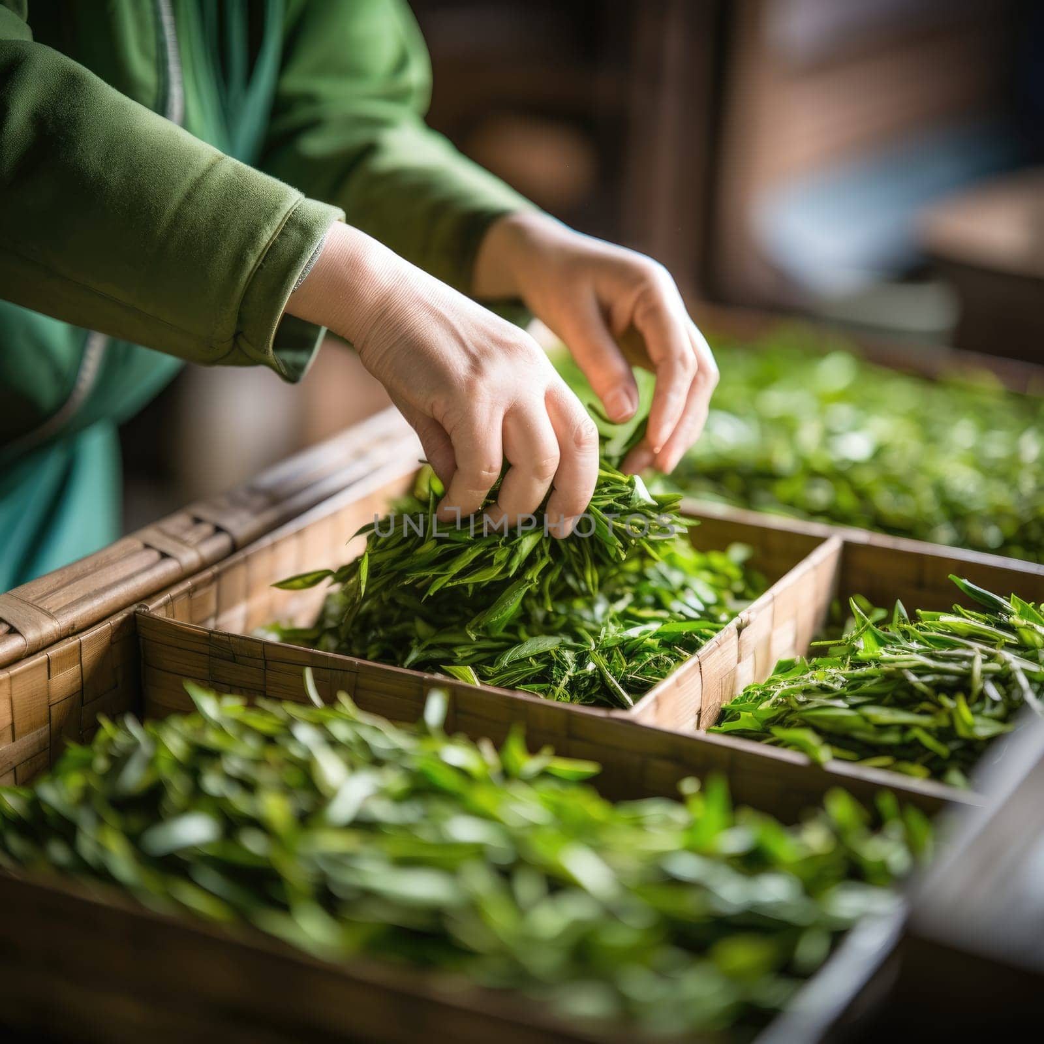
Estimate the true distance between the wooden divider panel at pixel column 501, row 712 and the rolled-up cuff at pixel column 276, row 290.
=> The rolled-up cuff at pixel column 276, row 290 lies at a distance from the wooden divider panel at pixel column 501, row 712 of about 25.5 centimetres.
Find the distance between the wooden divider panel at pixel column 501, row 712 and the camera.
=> The wooden divider panel at pixel column 501, row 712 sits 90.0 centimetres from the camera.
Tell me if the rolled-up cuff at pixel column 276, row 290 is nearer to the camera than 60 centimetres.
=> No.
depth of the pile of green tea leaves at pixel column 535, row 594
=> In this image, the depth of the pile of green tea leaves at pixel column 535, row 594 is roughly 101.8 centimetres.
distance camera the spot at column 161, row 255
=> Looking through the camera, the spot at column 161, row 255 is about 89.4 centimetres away.
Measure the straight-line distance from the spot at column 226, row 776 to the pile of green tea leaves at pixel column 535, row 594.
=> The distance separating the spot at column 226, row 776 and the pile of green tea leaves at pixel column 535, row 594 is roughly 26.9 centimetres.
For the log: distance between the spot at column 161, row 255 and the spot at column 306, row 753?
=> The segment joining the spot at column 161, row 255 and the spot at column 306, row 753 has a length of 27.9 centimetres.
